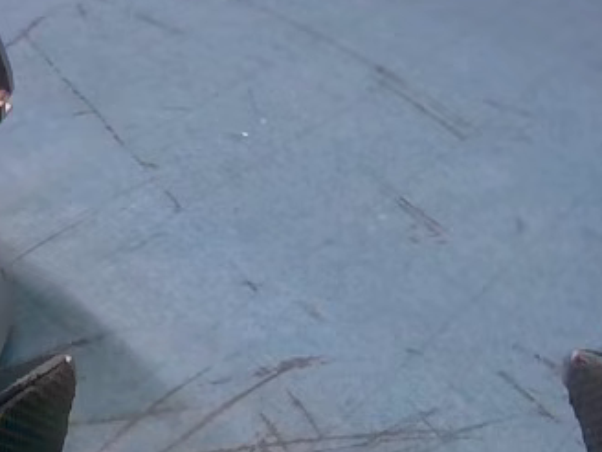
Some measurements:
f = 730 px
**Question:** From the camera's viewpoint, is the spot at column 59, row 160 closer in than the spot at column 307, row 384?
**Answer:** No

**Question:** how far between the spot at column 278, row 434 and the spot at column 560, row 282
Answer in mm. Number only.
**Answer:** 84

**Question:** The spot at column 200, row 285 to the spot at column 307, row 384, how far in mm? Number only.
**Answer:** 37

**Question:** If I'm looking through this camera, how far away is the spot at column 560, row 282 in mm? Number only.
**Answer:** 183

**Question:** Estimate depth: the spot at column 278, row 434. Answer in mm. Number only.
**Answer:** 143

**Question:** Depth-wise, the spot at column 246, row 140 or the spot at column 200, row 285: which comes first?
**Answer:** spot at column 200, row 285

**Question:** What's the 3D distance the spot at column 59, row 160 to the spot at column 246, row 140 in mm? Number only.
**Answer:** 55

